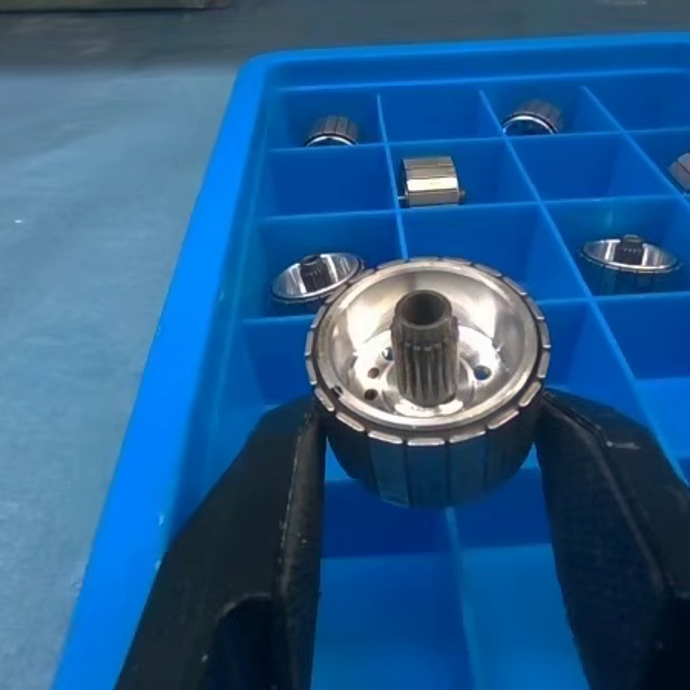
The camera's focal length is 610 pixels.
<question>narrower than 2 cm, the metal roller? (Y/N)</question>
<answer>N</answer>
